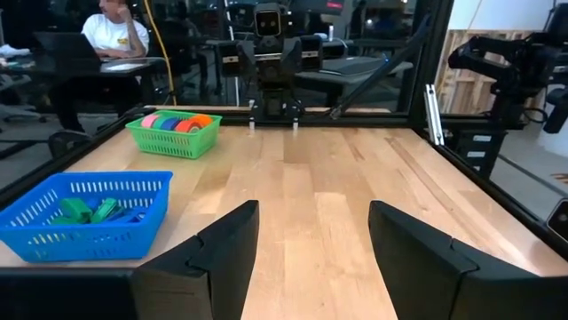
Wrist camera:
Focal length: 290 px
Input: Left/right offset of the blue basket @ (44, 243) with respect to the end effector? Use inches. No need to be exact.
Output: 10 in to the left
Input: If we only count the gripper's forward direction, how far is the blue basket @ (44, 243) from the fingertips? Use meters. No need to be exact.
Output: 0.15 m
